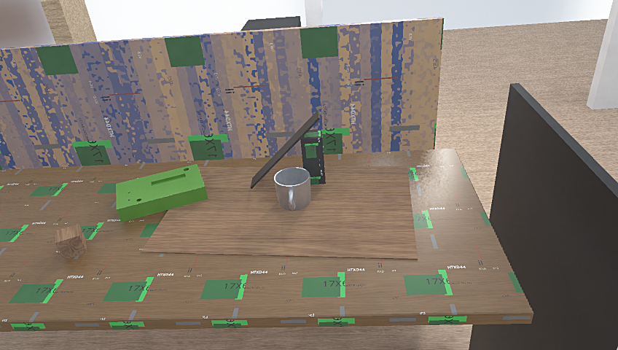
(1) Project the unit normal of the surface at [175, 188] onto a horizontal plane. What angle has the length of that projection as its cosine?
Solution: 90°
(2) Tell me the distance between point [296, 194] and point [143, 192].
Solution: 13.9 in
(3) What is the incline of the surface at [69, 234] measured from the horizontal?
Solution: 1°
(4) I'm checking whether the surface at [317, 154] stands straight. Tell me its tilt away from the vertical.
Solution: 0°
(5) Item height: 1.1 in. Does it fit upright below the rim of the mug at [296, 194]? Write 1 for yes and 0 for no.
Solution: 1
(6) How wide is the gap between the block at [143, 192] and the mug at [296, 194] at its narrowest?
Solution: 6.5 in
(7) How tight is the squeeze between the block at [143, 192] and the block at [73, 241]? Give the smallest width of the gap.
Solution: 3.0 in
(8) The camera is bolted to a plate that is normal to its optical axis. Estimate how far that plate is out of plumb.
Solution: 31°
